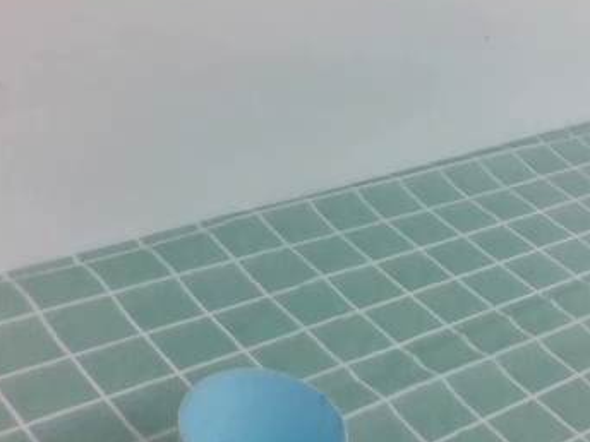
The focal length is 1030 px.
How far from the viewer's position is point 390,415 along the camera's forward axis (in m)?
0.610

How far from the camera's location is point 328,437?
1.562ft

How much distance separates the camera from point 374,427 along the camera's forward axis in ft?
1.970

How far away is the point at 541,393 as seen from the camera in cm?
64.0

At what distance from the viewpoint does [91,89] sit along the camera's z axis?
2.075 feet

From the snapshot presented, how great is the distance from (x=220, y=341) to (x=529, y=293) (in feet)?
0.754

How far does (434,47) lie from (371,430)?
334mm

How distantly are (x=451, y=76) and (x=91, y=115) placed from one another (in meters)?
0.318

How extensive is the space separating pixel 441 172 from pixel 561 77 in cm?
15.3

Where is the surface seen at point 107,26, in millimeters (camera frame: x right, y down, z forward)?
(-108, -112, 618)

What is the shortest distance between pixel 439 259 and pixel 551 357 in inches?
4.80

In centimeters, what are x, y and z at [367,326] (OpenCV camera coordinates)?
(4.8, 7.0, 68.0)

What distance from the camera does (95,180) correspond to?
0.666 meters

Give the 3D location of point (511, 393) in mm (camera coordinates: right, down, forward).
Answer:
(136, 108, 638)

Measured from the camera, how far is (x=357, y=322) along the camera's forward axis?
683mm

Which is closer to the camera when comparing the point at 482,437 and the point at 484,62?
the point at 482,437

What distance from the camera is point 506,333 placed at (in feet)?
2.264

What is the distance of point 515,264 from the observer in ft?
2.500

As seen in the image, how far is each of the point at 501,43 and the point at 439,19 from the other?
0.271 ft
